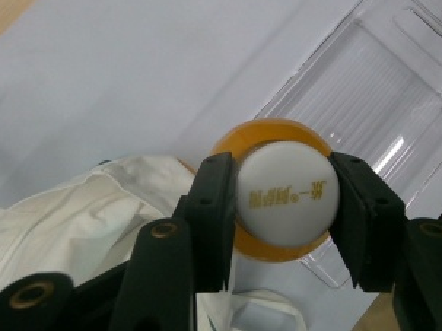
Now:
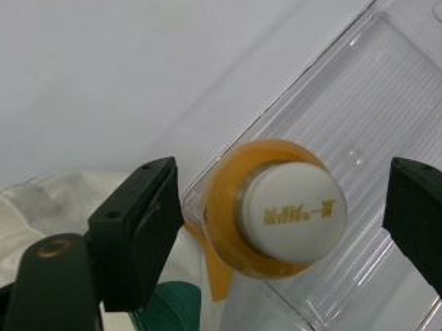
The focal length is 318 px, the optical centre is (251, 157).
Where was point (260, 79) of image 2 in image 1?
[261, 80]
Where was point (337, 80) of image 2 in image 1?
[321, 78]
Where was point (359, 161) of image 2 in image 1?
[339, 140]
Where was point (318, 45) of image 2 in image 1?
[306, 50]
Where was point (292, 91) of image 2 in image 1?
[285, 88]
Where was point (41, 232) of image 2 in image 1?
[130, 192]
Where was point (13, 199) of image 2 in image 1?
[110, 173]
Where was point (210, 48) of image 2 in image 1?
[222, 58]
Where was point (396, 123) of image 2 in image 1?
[368, 109]
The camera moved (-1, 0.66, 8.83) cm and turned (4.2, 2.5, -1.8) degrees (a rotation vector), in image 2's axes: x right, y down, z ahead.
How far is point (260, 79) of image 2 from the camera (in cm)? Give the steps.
Same point in image 1: (261, 80)
Lens distortion: small
Without the rotation = (261, 80) rotated by (-4.2, -2.5, 1.8) degrees = (249, 104)
Disparity in y = 104 - 79 = 25 px
Pixels from centre = 104 - 157 = -53 px
Depth = (focal length * move down - pixels from centre * move ahead) / disparity = (318 * 0.66 - (-53) * 8.83) / 25 = (209.88 - (-467.99)) / 25 = 677.87 / 25 = 27.1 cm
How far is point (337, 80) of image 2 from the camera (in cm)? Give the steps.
Same point in image 1: (321, 78)
Lens distortion: small
Without the rotation = (321, 78) rotated by (-4.2, -2.5, 1.8) degrees = (308, 105)
Disparity in x = 308 - 337 = -29 px
Pixels from centre = 308 - 251 = 57 px
Depth = (focal length * move right - pixels from centre * move ahead) / disparity = (318 * (-1) - 57 * 8.83) / (-29) = (-318 - 503.31) / (-29) = -821.31 / (-29) = 28.3 cm
